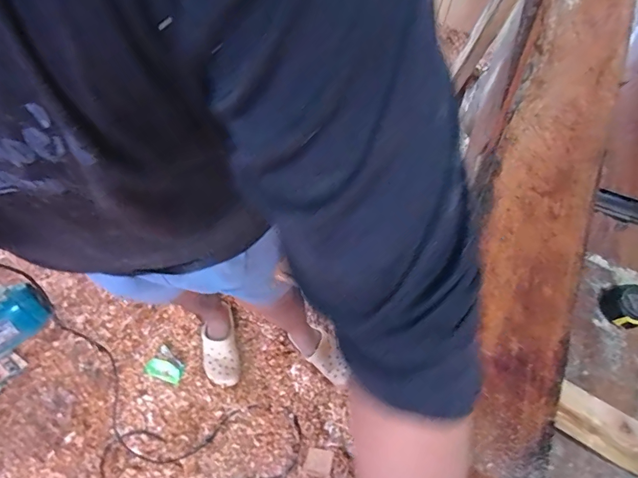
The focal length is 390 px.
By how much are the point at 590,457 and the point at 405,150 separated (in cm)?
61.7

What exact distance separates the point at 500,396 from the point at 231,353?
3.041ft

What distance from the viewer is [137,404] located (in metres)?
1.189

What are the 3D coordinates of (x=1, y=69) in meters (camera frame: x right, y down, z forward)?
(-0.119, -0.064, 0.150)

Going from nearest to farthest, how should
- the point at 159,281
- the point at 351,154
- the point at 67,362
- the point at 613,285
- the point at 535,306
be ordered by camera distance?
the point at 351,154 < the point at 535,306 < the point at 159,281 < the point at 613,285 < the point at 67,362

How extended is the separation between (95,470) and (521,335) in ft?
4.017

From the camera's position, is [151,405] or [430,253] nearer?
[430,253]

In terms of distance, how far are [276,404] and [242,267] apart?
2.424 feet

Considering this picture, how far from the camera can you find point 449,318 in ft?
0.659

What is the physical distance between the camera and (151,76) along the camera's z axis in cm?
16.0

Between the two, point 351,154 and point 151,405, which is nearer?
point 351,154

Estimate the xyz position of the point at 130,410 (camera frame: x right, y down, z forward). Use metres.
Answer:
(-0.577, 0.527, 1.182)

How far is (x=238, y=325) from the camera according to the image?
4.270ft

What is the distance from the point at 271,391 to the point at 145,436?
1.290ft

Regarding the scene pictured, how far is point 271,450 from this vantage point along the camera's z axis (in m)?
1.139

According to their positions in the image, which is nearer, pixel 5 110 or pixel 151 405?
pixel 5 110

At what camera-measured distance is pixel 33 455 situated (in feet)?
3.684

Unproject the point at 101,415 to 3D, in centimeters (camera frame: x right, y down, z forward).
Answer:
(-66.0, 53.7, 116.9)

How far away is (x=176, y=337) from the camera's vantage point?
4.142 ft

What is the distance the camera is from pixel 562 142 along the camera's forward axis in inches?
25.95

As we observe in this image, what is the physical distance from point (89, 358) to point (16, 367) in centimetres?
62.0

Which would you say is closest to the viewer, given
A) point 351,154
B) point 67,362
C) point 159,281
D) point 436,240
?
point 351,154

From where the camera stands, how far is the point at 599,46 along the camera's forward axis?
0.791 m
